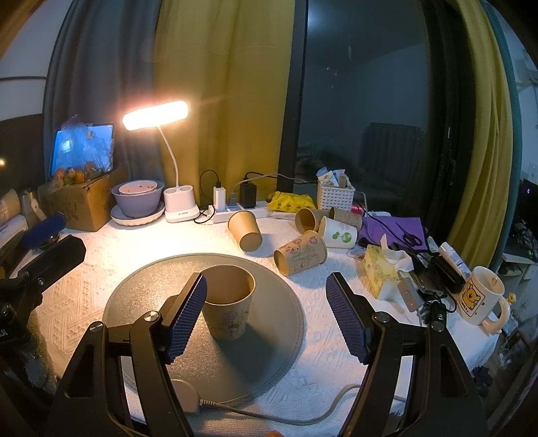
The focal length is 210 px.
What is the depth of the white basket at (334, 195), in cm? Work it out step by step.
Real span ≈ 10.7 cm
Opposite edges: (316, 196), (353, 198)
Span in pixels = √((353 - 316)² + (198 - 196)²) = 37 px
Depth = focal length · real span / span in pixels = 210 · 10.7 / 37 = 60.7 cm
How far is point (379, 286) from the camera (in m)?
0.310
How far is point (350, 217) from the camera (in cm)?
51.4
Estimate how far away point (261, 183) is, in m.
0.628
